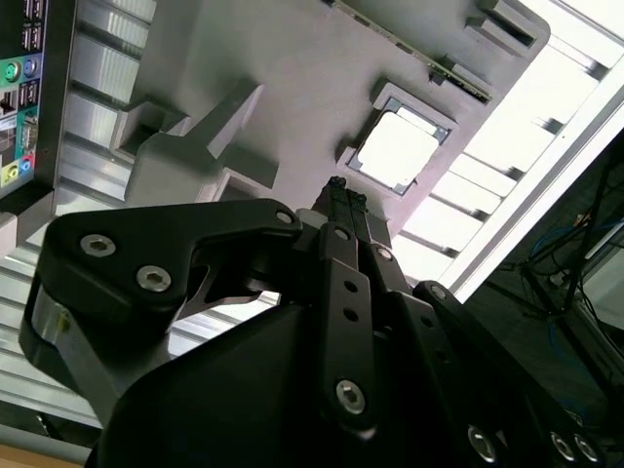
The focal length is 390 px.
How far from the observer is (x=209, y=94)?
0.26 m

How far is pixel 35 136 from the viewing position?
0.852 ft

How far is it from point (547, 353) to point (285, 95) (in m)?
1.73

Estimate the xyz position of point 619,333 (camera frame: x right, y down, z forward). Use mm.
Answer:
(1064, 351, 1315)

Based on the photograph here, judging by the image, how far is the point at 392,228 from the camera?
0.31m

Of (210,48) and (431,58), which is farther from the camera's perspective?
(210,48)

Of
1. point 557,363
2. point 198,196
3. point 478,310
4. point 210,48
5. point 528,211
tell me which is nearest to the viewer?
point 198,196

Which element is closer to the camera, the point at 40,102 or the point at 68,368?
the point at 68,368

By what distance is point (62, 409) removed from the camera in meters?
0.46

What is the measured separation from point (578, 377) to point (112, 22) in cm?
203.4

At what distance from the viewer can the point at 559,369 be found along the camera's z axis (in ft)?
5.28

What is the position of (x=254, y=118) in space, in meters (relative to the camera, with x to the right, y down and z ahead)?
(-0.038, -0.078, 0.265)

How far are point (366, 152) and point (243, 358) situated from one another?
210 millimetres

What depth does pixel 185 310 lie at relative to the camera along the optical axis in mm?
94

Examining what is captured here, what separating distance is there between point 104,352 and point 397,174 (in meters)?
0.23

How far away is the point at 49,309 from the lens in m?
0.07

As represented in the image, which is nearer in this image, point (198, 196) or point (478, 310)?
point (198, 196)

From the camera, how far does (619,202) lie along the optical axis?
3.658 ft

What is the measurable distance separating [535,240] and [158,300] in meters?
1.40

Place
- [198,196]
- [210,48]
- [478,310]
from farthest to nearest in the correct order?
[478,310]
[210,48]
[198,196]

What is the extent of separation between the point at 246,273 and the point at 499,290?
111.5 cm

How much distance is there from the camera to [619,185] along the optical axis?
111.0 centimetres

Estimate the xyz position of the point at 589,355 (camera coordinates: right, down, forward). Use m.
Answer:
(0.639, 0.282, 0.875)
